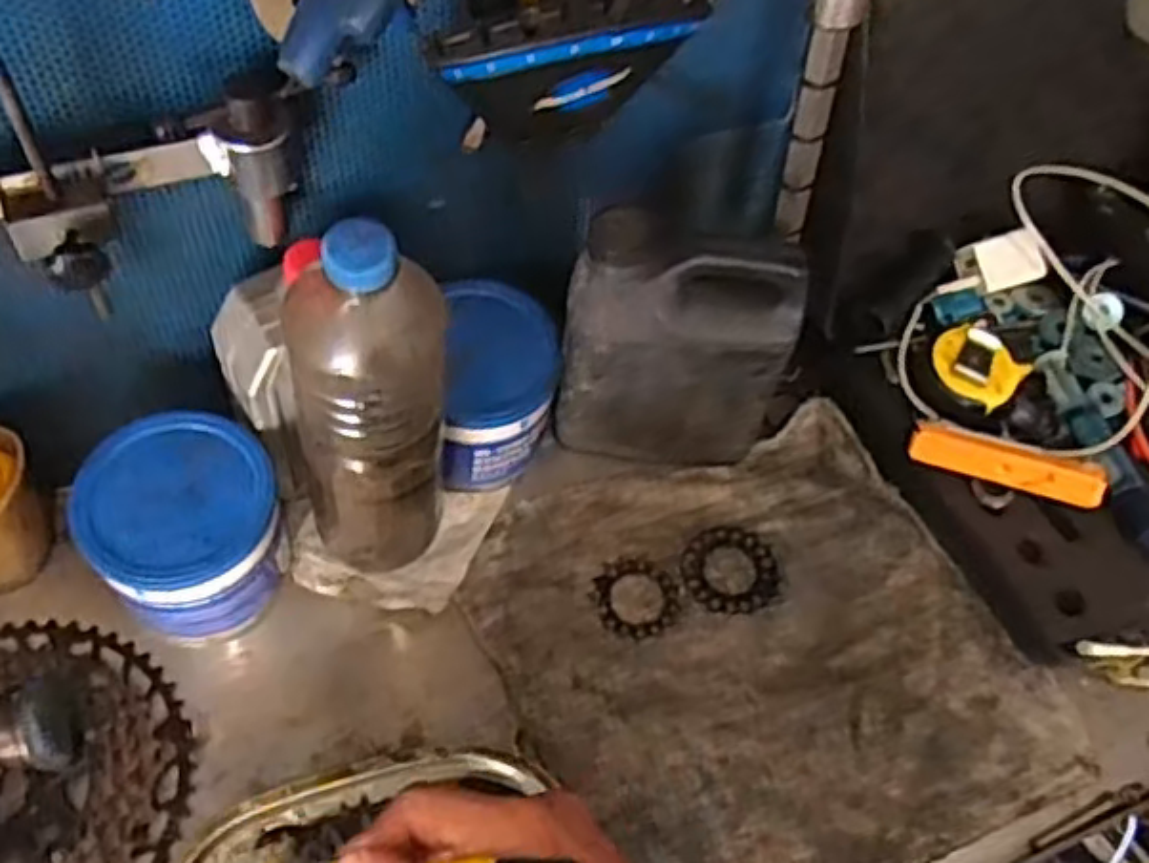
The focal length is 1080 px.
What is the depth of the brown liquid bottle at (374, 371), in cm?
55.9
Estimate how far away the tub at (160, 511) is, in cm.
61.3
